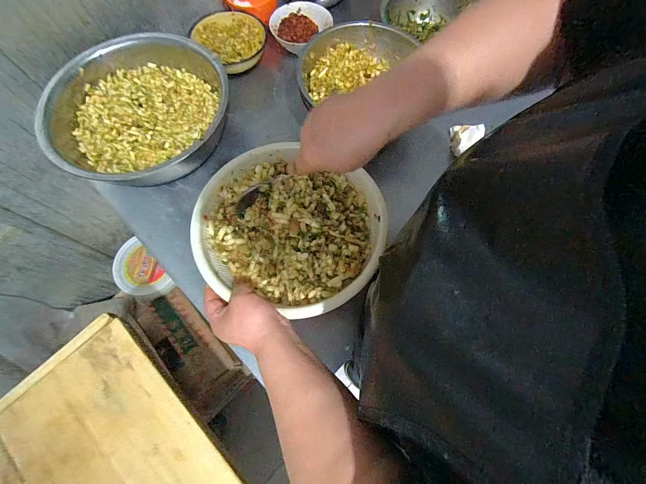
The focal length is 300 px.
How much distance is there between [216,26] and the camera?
70.2 centimetres

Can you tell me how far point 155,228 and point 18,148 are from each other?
419mm

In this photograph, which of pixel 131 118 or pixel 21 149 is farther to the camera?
pixel 21 149

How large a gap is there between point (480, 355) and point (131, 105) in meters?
0.76

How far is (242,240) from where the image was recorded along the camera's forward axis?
0.43 m

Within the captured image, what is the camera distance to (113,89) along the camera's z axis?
0.62 meters

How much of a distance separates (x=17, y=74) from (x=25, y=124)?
0.10m

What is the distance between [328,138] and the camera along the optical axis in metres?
0.28

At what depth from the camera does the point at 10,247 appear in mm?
805

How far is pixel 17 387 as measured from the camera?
53.0 cm

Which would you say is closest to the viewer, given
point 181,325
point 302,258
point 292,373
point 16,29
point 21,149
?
point 292,373

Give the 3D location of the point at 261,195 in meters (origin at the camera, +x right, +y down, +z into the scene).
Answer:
(-0.088, -0.066, 0.426)

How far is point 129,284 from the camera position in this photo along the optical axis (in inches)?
38.32

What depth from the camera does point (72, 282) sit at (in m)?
1.05

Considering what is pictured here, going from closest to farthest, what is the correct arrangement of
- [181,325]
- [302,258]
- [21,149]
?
[302,258]
[21,149]
[181,325]

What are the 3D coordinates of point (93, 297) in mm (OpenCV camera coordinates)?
(-901, 218, 1163)

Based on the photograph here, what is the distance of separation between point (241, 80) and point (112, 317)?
0.59 m

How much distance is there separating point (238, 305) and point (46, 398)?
47.2cm

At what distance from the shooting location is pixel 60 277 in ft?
3.29

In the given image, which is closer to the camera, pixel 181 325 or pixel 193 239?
pixel 193 239

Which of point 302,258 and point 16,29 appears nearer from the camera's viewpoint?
point 302,258

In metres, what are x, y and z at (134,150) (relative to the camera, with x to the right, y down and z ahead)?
(-0.379, -0.183, 0.595)

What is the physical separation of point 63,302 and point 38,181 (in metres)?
0.54
